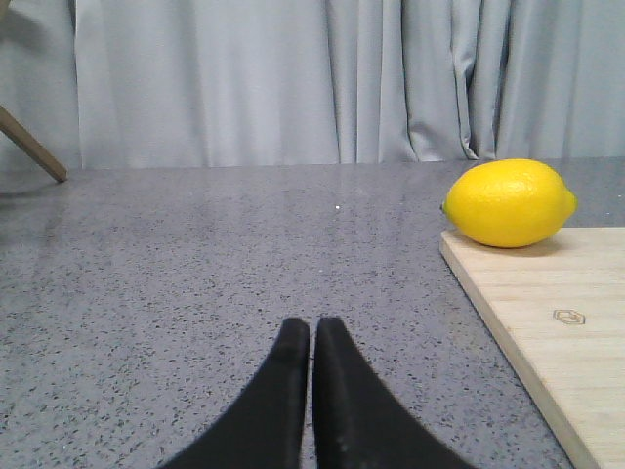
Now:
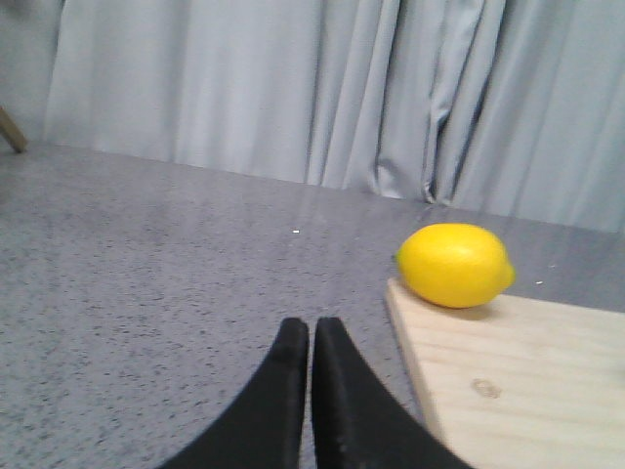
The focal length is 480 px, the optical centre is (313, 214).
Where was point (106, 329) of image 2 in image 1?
[166, 321]
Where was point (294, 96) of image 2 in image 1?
[312, 77]
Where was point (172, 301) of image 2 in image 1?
[225, 287]
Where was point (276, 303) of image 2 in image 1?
[329, 274]
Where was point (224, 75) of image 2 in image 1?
[240, 71]
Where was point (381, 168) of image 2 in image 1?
[414, 134]
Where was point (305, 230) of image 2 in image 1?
[346, 204]
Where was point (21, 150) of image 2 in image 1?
[63, 180]
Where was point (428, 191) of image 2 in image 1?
[468, 147]
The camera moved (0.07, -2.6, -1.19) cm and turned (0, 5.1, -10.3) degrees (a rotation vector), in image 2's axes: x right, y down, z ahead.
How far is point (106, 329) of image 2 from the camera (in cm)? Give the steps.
Same point in image 1: (166, 321)
Lens distortion: small
Corrected for the turn = (166, 321) rotated by (0, -5.1, 10.3) degrees = (100, 292)
Parallax in y = 292 - 329 = -37 px
Pixels from centre = 292 - 214 = 78 px
Depth = (focal length × move down - pixels from centre × move ahead) / parallax = (480 × (-2.6) - 78 × (-1.19)) / (-37) = (-1248 - (-92.82)) / (-37) = -1155.18 / (-37) = 31.2 cm
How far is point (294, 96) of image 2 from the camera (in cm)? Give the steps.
Same point in image 1: (312, 77)
Lens distortion: small
Corrected for the turn = (312, 77) rotated by (0, -5.1, 10.3) degrees = (294, 75)
Parallax in y = 75 - 96 = -21 px
Pixels from centre = 75 - 214 = -139 px
Depth = (focal length × move down - pixels from centre × move ahead) / parallax = (480 × (-2.6) - (-139) × (-1.19)) / (-21) = (-1248 - 165.41) / (-21) = -1413.41 / (-21) = 67.3 cm
